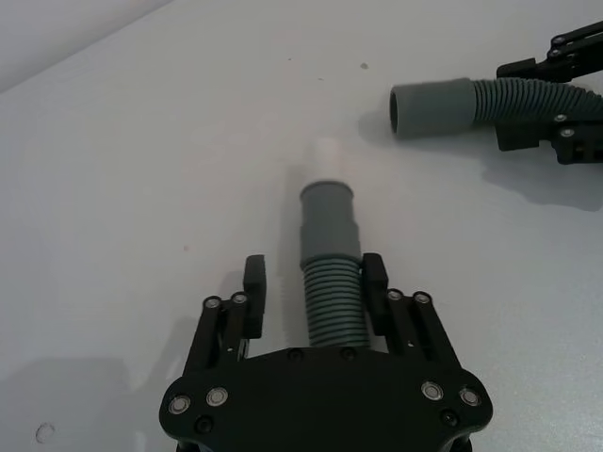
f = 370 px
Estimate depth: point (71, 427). The camera is separated from point (71, 427) by 6.6 in.
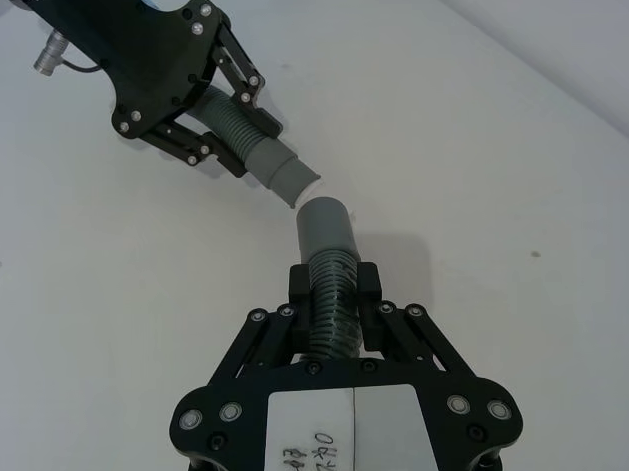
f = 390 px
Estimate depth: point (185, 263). The camera is separated from point (185, 263) by 10.9 in.
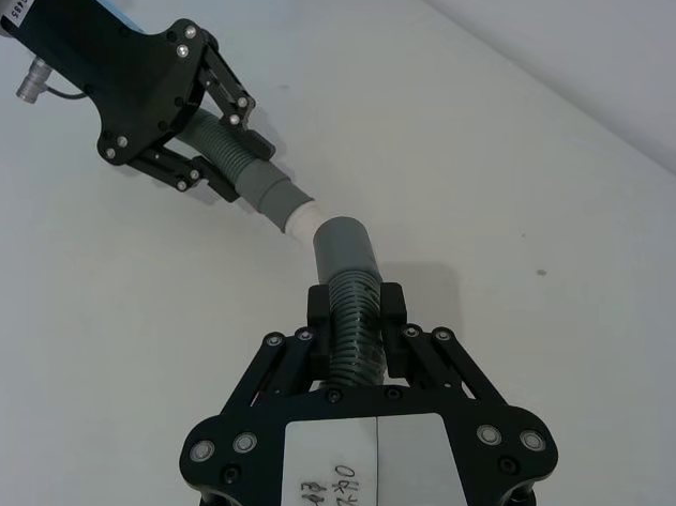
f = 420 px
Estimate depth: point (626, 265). The camera is separated from point (626, 265) by 12.4 in.
